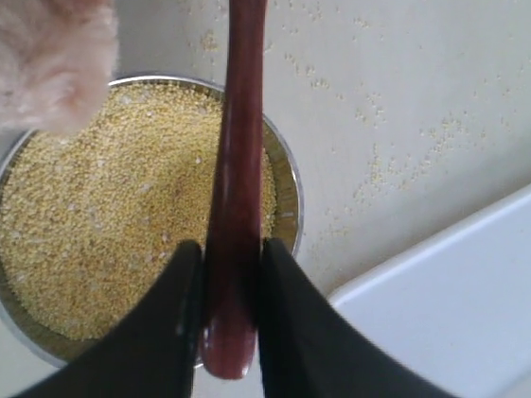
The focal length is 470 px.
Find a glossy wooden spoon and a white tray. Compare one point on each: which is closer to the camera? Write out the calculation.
Glossy wooden spoon: at (233, 232), depth ≈ 10.5 cm
White tray: at (450, 307), depth ≈ 35.0 cm
Depths: 10.5 < 35.0
Closer to the camera: glossy wooden spoon
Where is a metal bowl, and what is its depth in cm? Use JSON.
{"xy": [55, 348], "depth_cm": 20.4}
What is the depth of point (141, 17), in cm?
24.0
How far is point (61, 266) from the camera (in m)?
0.21
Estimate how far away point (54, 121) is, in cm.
12.2
